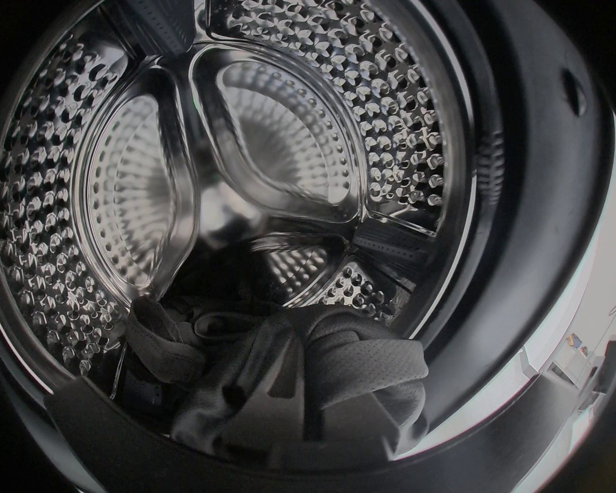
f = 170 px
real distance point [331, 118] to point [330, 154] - 0.07 m.
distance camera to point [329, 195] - 0.30 m.
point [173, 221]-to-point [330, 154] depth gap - 0.11 m.
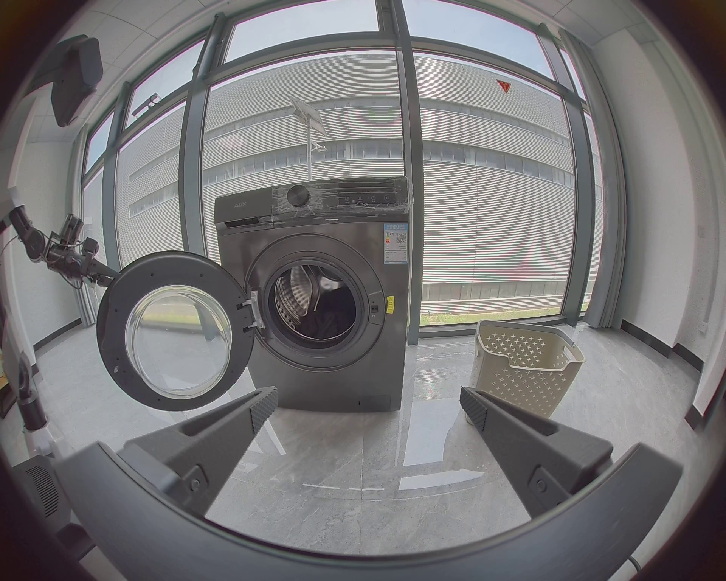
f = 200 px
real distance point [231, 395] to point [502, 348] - 1.23 m.
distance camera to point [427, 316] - 1.31 m.
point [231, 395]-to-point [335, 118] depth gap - 0.18 m.
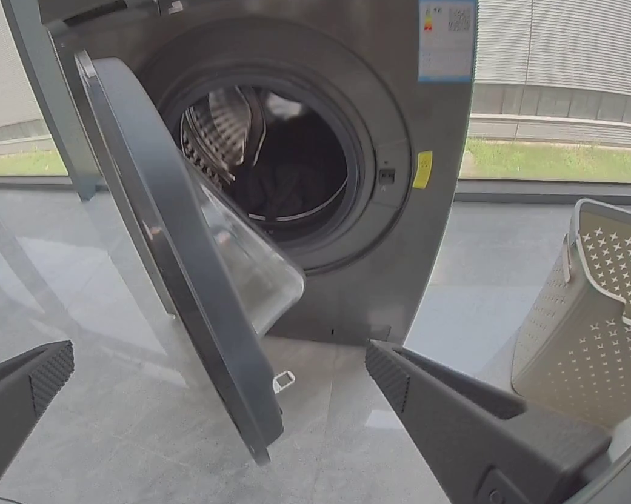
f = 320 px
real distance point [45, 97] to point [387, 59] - 1.29 m.
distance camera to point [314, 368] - 0.73 m.
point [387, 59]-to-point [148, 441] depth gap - 0.25 m.
